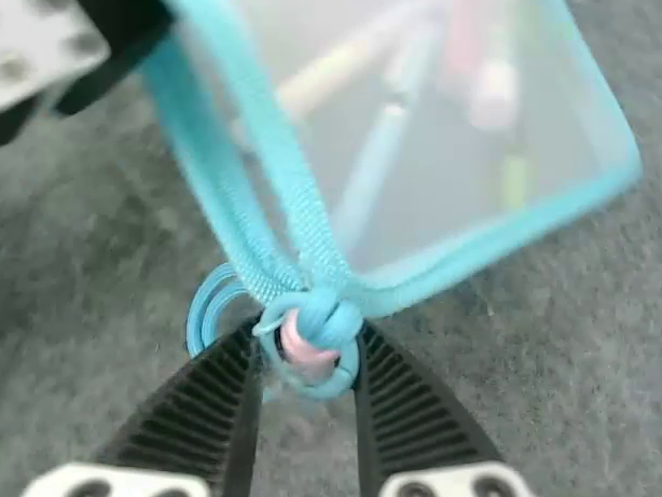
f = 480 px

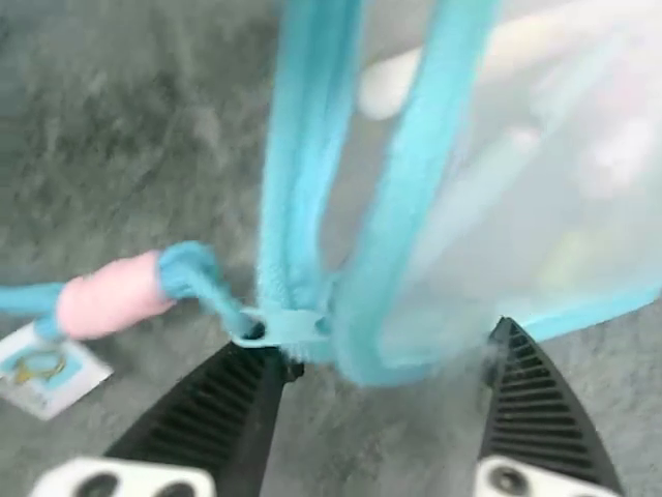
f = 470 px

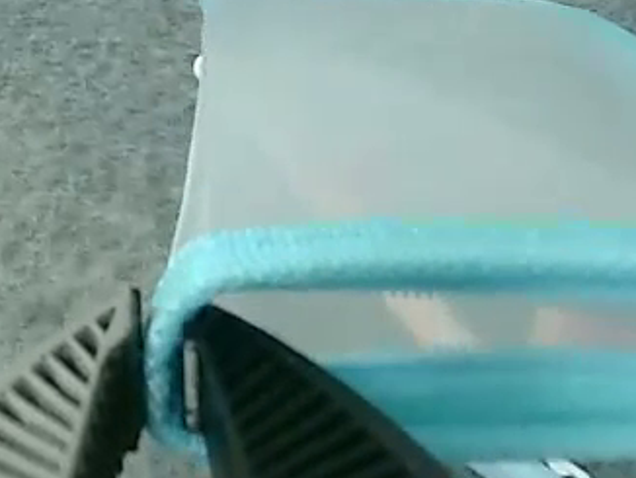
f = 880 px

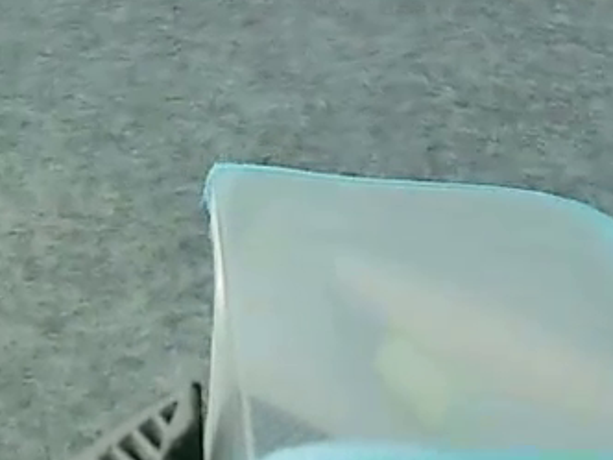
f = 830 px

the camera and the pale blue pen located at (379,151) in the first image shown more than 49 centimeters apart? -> Nope
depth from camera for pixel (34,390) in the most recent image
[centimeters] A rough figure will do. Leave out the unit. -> 23
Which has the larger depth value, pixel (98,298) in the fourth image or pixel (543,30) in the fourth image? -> pixel (543,30) in the fourth image
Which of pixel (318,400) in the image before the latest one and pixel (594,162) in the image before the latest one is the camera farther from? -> pixel (594,162) in the image before the latest one
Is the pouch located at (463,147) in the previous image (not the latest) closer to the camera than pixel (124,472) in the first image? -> Nope
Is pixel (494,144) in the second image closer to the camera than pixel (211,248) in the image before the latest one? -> Nope
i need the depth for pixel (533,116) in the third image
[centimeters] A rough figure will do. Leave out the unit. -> 24
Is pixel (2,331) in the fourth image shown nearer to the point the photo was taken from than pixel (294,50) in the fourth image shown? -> Yep
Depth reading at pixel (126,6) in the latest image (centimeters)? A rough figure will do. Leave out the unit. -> 37
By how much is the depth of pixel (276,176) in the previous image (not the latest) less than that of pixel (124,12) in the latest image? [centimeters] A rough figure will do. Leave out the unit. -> 14
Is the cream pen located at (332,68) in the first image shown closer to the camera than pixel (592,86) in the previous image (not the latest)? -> Yep
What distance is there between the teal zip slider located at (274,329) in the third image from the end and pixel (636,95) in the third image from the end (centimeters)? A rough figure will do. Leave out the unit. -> 19
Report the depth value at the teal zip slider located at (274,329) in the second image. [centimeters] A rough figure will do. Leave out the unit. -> 10
